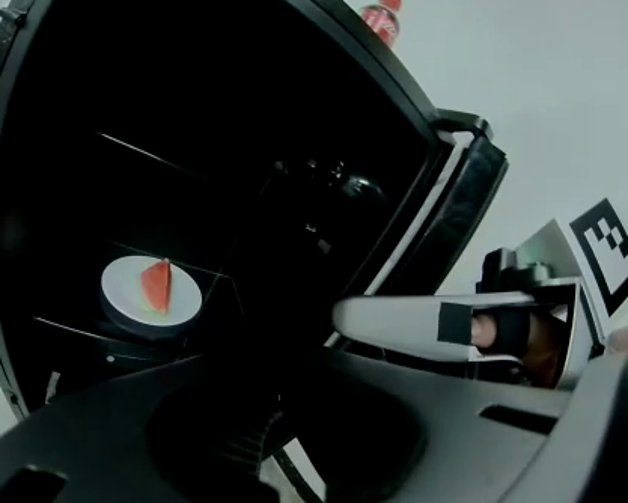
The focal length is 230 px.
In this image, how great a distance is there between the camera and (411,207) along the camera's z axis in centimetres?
23.0

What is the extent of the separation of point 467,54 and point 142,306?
0.941 m

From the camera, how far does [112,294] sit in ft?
0.771

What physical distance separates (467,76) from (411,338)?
0.739 meters

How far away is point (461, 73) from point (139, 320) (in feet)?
2.908

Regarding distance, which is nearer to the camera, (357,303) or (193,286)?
(357,303)

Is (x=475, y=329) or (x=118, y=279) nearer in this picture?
(x=475, y=329)

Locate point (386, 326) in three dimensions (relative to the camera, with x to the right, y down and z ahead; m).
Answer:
(0.038, 0.039, 0.117)

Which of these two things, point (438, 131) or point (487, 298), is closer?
point (487, 298)

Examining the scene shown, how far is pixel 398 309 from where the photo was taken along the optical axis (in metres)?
0.115

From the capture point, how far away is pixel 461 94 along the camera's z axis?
1.597 feet

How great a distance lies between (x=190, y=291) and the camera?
0.349m

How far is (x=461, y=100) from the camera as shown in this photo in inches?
19.26

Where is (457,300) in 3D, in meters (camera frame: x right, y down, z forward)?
(0.068, 0.024, 0.102)

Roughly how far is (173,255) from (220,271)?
4.55 inches

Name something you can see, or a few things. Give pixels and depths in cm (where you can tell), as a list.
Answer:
- cola bottle [381,17]
- red watermelon wedge [157,285]: 27.6 cm

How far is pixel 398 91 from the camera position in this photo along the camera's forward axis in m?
0.167

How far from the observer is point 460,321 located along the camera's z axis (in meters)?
0.098
